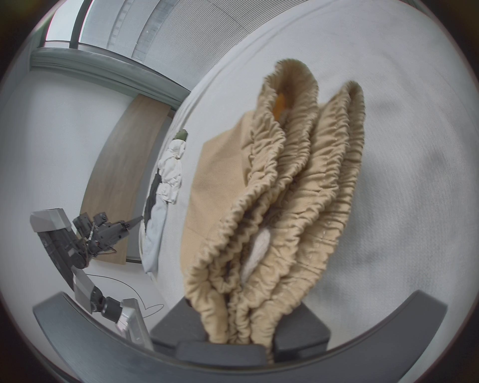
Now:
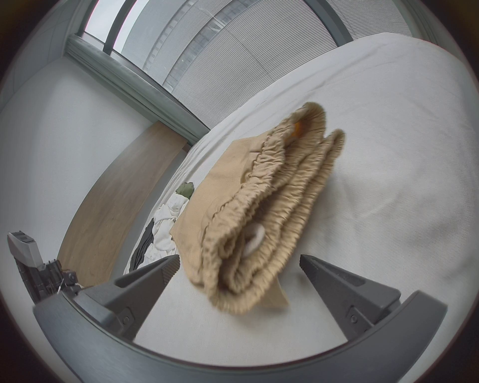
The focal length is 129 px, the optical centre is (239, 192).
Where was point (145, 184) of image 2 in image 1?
[141, 153]
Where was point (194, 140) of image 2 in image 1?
[177, 104]
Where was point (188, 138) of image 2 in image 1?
[171, 104]
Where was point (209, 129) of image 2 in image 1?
[189, 90]
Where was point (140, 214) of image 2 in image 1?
[142, 181]
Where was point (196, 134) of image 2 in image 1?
[178, 98]
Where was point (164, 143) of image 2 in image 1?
[149, 113]
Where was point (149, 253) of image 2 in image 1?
[160, 191]
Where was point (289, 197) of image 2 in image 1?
moved
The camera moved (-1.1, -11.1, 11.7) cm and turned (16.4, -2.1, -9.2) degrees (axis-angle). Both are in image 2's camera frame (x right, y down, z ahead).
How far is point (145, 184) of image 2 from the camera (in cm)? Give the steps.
Match in image 1: (141, 153)
Lens distortion: too large to triangulate
Depth by eye ≈ 86.4 cm
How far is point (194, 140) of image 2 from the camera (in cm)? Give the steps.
Match in image 1: (177, 104)
Lens distortion: too large to triangulate
Depth by eye ≈ 123.0 cm
